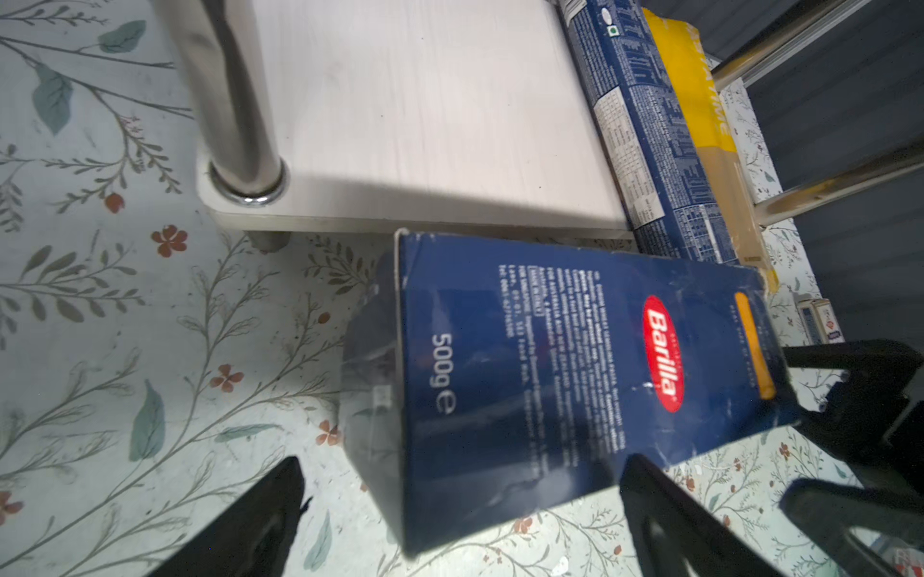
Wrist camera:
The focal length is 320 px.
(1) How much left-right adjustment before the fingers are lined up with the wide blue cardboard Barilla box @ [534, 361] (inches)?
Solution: From here, 0.8 in to the right.
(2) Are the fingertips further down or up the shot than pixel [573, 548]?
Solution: In the shot, the fingertips appear further up.
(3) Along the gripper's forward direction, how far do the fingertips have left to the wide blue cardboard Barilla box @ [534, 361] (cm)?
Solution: Estimated 1.2 cm.
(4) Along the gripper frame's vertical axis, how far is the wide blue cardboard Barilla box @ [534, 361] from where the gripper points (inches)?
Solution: It's 1.1 in up in the gripper's frame.
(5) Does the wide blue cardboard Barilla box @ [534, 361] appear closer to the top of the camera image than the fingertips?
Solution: Yes.
